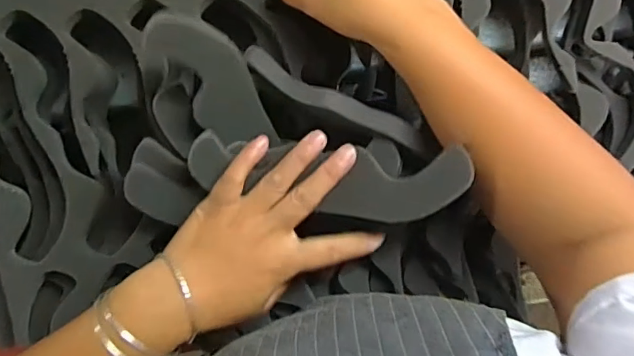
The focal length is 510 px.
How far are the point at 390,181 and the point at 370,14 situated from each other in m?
0.12

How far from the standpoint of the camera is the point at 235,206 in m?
0.37

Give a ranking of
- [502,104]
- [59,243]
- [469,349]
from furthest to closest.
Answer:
1. [59,243]
2. [502,104]
3. [469,349]

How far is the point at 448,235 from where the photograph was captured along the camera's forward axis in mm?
418

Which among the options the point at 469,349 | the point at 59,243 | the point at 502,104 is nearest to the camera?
the point at 469,349

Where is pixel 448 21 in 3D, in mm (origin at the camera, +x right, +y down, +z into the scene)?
(92, -109, 357)

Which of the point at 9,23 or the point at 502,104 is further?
the point at 9,23

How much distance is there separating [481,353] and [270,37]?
0.30 meters

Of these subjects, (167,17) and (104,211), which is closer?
(167,17)

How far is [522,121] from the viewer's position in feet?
1.11

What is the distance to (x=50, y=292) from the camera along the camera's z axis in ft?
1.47

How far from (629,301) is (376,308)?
0.14 m

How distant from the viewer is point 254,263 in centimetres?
35.6

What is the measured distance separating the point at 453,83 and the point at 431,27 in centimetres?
4.2

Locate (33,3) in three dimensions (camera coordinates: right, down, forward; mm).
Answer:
(-237, -146, 428)

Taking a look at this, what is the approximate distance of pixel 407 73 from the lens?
36.1 cm

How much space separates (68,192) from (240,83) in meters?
0.17

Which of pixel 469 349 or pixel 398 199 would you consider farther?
pixel 398 199

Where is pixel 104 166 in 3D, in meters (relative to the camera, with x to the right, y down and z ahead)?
(-0.183, -0.010, 0.441)

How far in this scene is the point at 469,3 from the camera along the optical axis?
42.1cm

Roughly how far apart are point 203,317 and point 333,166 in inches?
5.35

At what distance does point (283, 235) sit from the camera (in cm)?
36.7

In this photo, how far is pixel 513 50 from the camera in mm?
484
